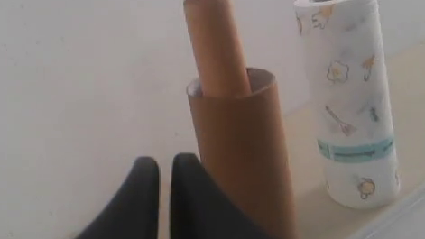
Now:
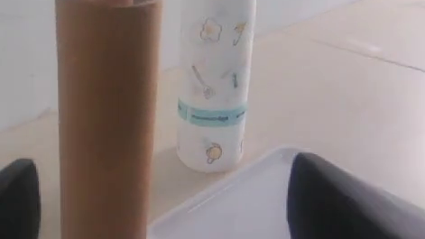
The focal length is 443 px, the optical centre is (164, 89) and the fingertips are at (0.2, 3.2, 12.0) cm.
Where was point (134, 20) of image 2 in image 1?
[254, 104]
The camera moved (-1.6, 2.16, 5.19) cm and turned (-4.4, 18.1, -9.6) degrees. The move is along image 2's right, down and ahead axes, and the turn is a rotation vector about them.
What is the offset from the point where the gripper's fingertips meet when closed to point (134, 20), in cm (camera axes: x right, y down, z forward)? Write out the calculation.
Match in image 1: (254, 104)
Lens distortion: small
With the camera's turn undone = (254, 104) rotated by (4.4, -18.1, 9.6) degrees = (112, 73)
Parallax in y = 73 − 20 = 53 px
Pixels from centre = 73 − 89 = -16 px
Depth = (focal length × move down − pixels from centre × move ahead) ÷ parallax = (443 × 2.16 − (-16) × 5.19) ÷ 53 = (956.88 − (-83.04)) ÷ 53 = 1039.92 ÷ 53 = 19.6 cm
Right of the camera = (x − centre x) × depth ÷ focal length = (134 − 164) × 19.6 ÷ 443 = -1.3 cm
Down from the camera = (y − centre y) × depth ÷ focal length = (20 − 89) × 19.6 ÷ 443 = -3.1 cm
Offset = (right, down, depth) − fingertips = (-1.3, -3.1, 19.6) − (0.2, 3.2, 12.0) = (-1.5, -6.3, 7.6) cm
Is that point where the fingertips would close? no
